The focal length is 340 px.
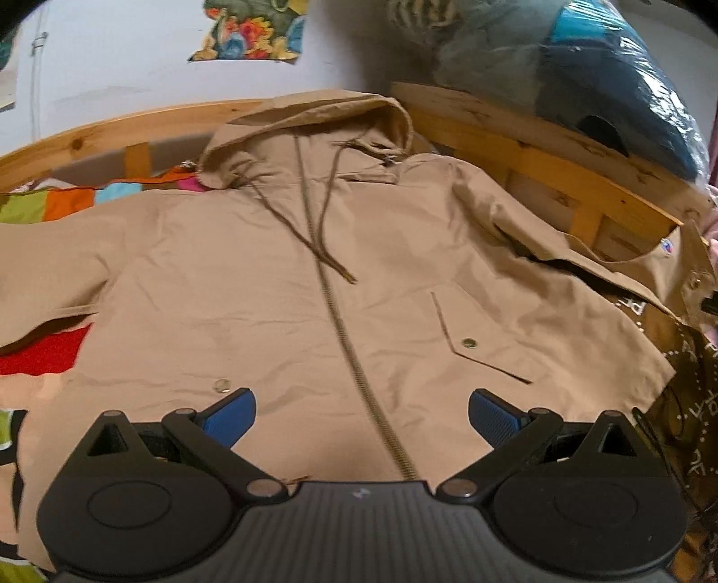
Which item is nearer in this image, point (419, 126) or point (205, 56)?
point (205, 56)

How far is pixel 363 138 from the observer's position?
473 mm

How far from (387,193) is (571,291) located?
0.293 m

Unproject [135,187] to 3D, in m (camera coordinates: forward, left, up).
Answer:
(0.413, 0.362, 0.193)

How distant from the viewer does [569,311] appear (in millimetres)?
319

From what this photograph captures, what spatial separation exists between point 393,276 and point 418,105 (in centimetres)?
47.6

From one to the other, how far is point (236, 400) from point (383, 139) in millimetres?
484

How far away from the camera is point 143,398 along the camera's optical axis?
232 mm

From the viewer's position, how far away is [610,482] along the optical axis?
4.9cm

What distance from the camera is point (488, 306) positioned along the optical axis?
371 mm

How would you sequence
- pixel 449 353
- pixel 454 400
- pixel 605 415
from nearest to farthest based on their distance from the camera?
pixel 605 415, pixel 454 400, pixel 449 353

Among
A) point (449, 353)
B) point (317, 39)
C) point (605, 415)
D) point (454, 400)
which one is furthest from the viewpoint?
point (317, 39)

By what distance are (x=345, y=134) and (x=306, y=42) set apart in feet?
1.014

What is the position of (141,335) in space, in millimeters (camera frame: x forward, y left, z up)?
(276, 220, -26)

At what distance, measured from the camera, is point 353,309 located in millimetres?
366

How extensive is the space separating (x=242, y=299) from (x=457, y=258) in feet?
0.891

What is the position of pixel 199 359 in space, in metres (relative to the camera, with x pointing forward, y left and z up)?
(0.284, 0.154, -0.048)

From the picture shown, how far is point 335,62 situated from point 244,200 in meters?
0.442

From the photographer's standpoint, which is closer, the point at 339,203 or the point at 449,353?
the point at 449,353

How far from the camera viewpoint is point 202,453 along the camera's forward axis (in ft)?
0.224

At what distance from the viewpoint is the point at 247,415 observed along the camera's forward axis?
0.403ft

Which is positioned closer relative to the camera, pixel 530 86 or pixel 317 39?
pixel 530 86

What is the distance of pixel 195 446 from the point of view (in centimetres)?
7.0
